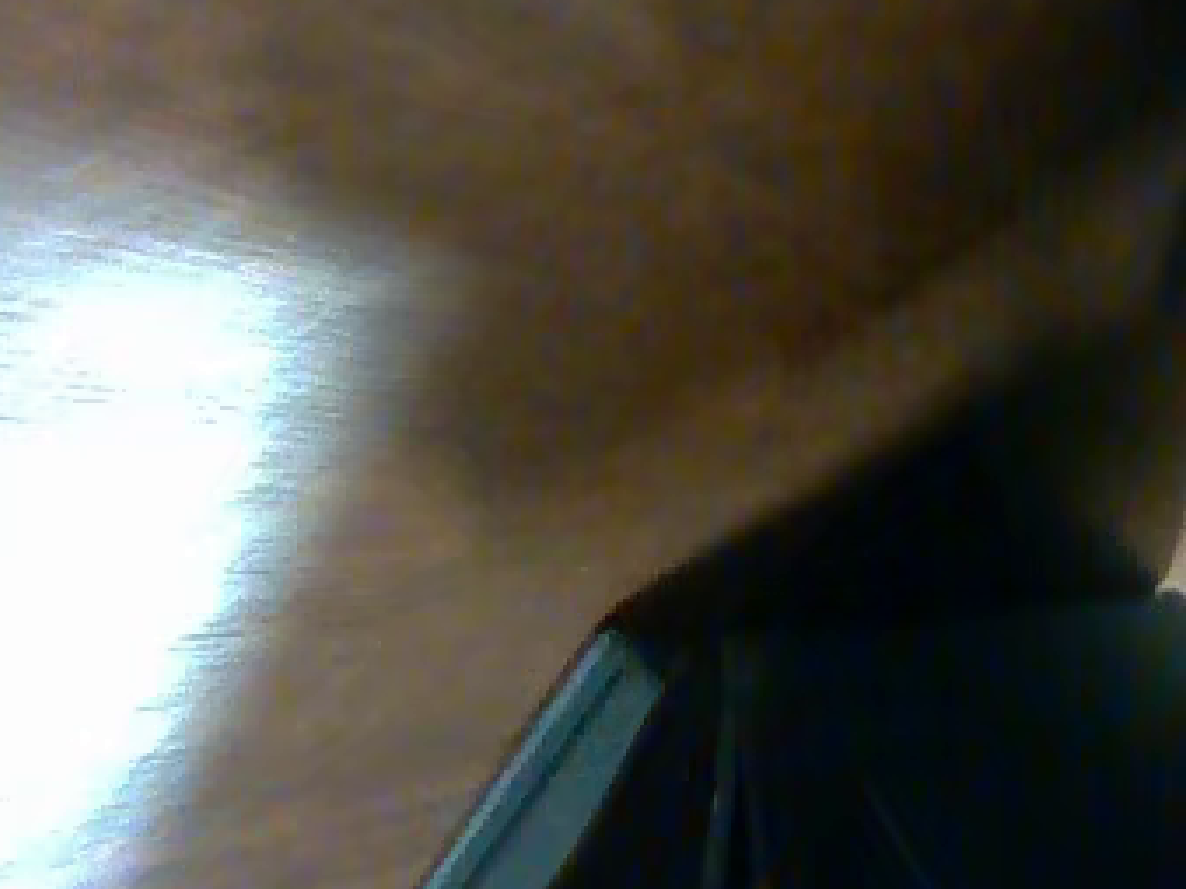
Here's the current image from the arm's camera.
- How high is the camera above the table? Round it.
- 3 inches.
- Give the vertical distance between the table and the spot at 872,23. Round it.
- 0 inches.
